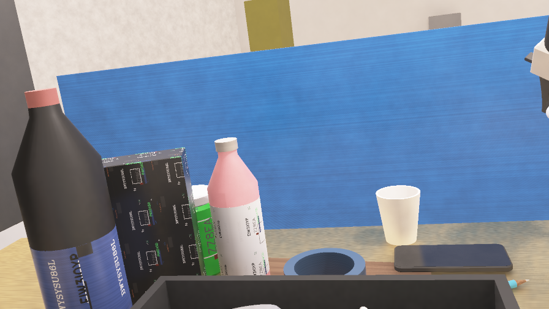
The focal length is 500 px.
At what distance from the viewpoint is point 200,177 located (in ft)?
3.84

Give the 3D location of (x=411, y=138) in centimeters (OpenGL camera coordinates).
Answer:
(28.7, 3.4, -104.1)

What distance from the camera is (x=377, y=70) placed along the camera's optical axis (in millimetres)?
1022

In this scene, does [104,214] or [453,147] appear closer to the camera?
[104,214]

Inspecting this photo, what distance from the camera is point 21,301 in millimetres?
742

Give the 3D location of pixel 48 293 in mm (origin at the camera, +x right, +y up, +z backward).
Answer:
(-232, -143, -511)

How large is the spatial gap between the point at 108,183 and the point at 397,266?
0.40 metres

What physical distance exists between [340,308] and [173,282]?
7.62 inches

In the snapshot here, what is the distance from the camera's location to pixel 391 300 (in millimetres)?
521

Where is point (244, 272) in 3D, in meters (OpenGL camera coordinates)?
(-0.041, -0.160, -0.672)

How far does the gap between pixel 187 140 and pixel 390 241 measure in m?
0.56

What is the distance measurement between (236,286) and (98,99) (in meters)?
0.77

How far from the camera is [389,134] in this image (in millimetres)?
1049

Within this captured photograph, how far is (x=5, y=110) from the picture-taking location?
695mm

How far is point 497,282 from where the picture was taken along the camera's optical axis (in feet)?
1.59

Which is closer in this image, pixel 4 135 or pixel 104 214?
pixel 104 214

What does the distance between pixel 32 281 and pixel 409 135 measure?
0.76 metres

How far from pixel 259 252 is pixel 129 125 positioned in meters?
0.63

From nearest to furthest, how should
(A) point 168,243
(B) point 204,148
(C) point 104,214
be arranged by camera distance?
(C) point 104,214 < (A) point 168,243 < (B) point 204,148

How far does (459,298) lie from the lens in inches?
19.80

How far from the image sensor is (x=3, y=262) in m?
0.91

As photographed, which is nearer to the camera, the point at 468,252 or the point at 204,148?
the point at 468,252

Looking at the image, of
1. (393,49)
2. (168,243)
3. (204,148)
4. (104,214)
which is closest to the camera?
(104,214)
